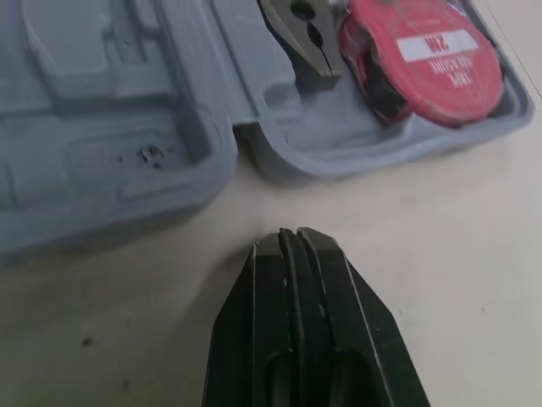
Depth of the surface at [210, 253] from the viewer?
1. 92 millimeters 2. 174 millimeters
1.

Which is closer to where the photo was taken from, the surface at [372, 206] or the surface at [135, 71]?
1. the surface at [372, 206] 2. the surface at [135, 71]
2.

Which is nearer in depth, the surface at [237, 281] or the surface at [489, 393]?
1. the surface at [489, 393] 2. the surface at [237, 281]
2.

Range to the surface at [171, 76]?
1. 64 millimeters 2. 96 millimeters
2.

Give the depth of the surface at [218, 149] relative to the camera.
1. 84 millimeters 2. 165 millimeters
1.

